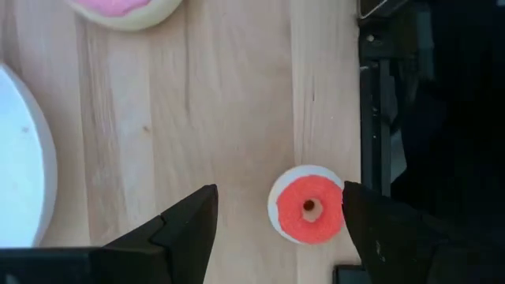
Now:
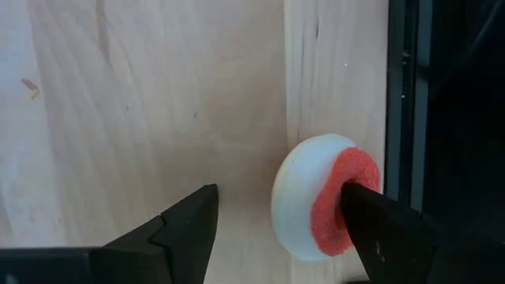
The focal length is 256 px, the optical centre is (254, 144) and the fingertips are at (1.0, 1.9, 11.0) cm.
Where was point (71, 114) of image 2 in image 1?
[166, 146]
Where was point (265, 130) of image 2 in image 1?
[279, 158]
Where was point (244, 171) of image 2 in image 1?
[264, 182]
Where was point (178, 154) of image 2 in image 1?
[226, 169]
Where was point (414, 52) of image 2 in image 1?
[379, 108]
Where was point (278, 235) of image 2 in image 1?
[274, 227]
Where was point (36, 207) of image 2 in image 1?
[141, 200]
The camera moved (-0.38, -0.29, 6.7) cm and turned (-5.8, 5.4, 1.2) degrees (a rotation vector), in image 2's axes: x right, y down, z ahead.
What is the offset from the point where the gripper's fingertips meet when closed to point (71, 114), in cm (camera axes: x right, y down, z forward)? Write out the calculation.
Match in image 1: (166, 146)
Lens distortion: small
Without the rotation = (166, 146) rotated by (5.8, -5.4, -1.2) degrees = (137, 122)
Shift in x = 137 − 71 = 66 px
Pixels from centre = 137 − 254 = -117 px
Depth = (focal length × move right − pixels from centre × move ahead) ÷ shift = (256 × (-0.38) − (-117) × 6.7) ÷ 66 = (-97.28 − (-783.9)) ÷ 66 = 686.62 ÷ 66 = 10.4 cm
Right of the camera = (x − centre x) × depth ÷ focal length = (71 − 254) × 10.4 ÷ 256 = -7.4 cm
Down from the camera = (y − centre y) × depth ÷ focal length = (114 − 144) × 10.4 ÷ 256 = -1.2 cm
From the fingertips = (right, down, depth) − fingertips = (-7.4, -1.2, 10.4) − (1.0, 1.9, 11.0) = (-8.4, -3.1, -0.6) cm
Between the fingers? no
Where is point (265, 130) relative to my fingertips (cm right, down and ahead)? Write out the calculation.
Match in image 1: (279, 158)
Lens distortion: small
Without the rotation = (279, 158) rotated by (5.8, -5.4, -1.2) degrees = (255, 132)
Shift in x = 255 − 265 = -10 px
Pixels from centre = 255 − 254 = 1 px
Depth = (focal length × move right − pixels from centre × move ahead) ÷ shift = (256 × (-0.38) − 1 × 6.7) ÷ (-10) = (-97.28 − 6.7) ÷ (-10) = -103.98 ÷ (-10) = 10.4 cm
Right of the camera = (x − centre x) × depth ÷ focal length = (265 − 254) × 10.4 ÷ 256 = 0.4 cm
Down from the camera = (y − centre y) × depth ÷ focal length = (130 − 144) × 10.4 ÷ 256 = -0.6 cm
From the fingertips = (right, down, depth) − fingertips = (0.4, -0.6, 10.4) − (1.0, 1.9, 11.0) = (-0.6, -2.5, -0.6) cm
Between the fingers? no
